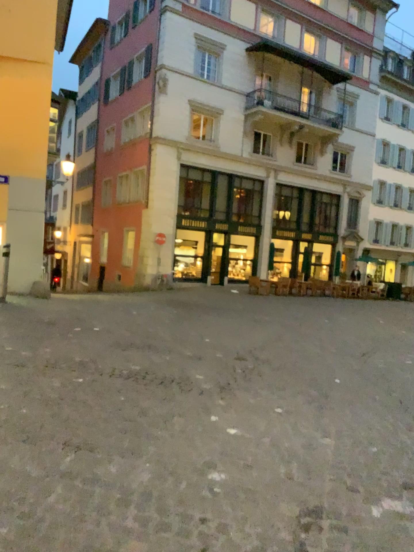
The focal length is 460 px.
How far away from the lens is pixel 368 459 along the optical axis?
9.96 feet

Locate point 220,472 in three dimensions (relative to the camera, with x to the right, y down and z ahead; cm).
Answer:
(8, 120, 274)

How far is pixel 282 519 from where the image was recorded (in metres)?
2.31

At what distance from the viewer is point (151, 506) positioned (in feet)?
7.65

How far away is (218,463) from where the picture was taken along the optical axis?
9.35 ft

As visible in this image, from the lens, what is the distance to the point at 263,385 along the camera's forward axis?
179 inches

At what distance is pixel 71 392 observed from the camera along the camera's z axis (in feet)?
12.8

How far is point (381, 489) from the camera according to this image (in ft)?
8.67

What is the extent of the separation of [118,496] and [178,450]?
649mm

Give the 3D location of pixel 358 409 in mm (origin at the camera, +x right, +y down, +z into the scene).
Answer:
(1322, 1217, 4012)

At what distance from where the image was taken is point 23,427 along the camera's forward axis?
3.13 meters

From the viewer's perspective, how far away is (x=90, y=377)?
439cm

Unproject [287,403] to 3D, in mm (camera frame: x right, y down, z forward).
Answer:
(718, 1187, 4102)

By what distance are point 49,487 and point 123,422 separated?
97cm

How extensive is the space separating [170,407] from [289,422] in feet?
3.14
